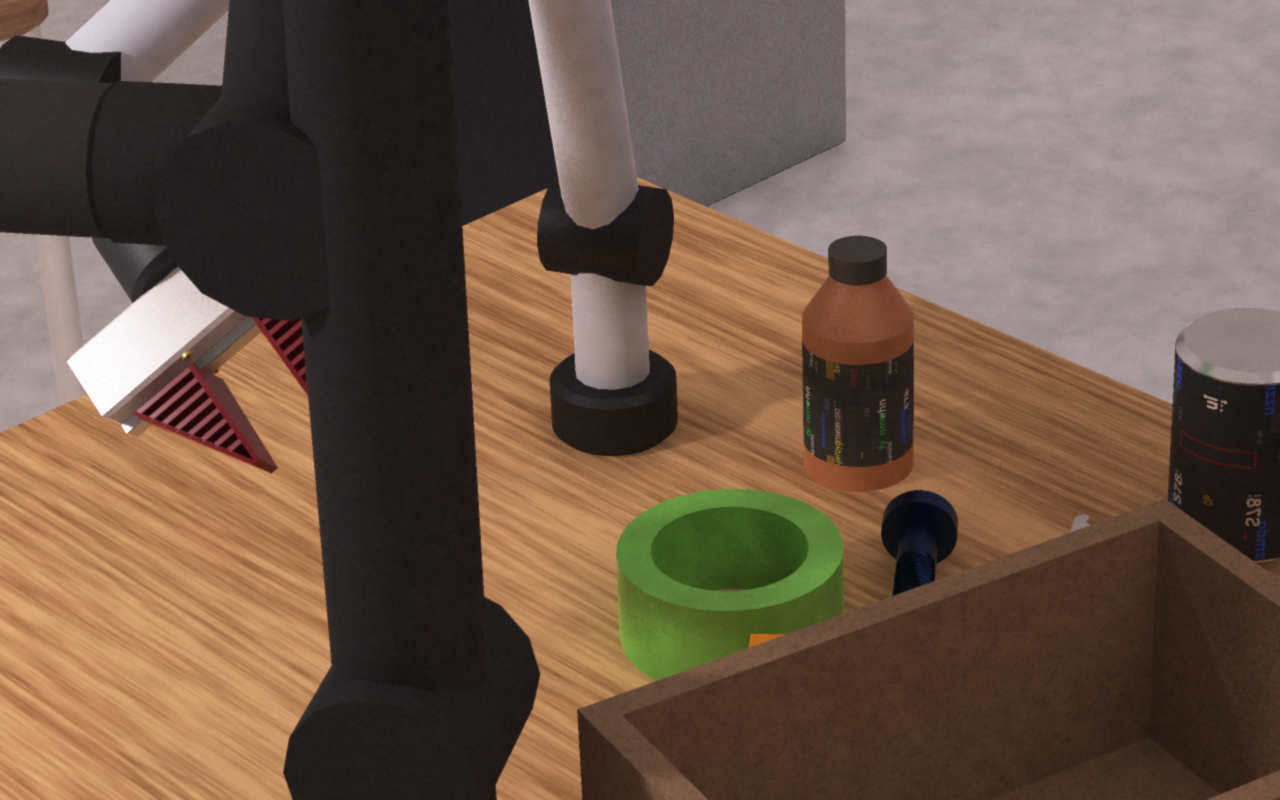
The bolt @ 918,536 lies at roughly 1.64 m from the camera.
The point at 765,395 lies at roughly 1.82 m from the camera.
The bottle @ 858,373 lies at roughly 1.70 m from the camera.
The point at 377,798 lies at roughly 1.31 m from the camera.
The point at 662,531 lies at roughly 1.62 m from the camera.
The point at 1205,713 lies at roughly 1.48 m from the camera.
